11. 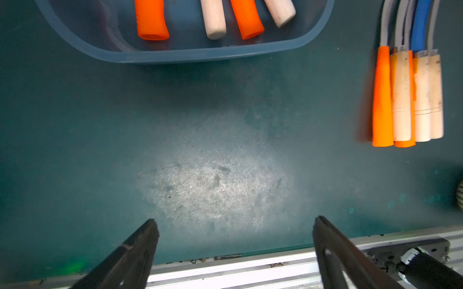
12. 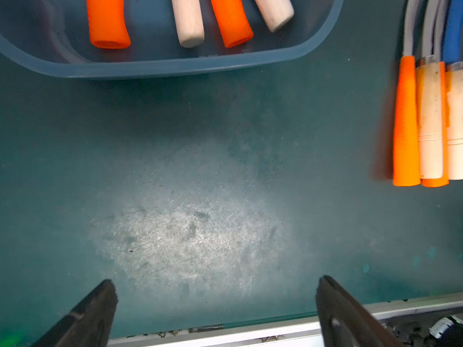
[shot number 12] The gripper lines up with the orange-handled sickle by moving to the left.
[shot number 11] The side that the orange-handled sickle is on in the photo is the left.
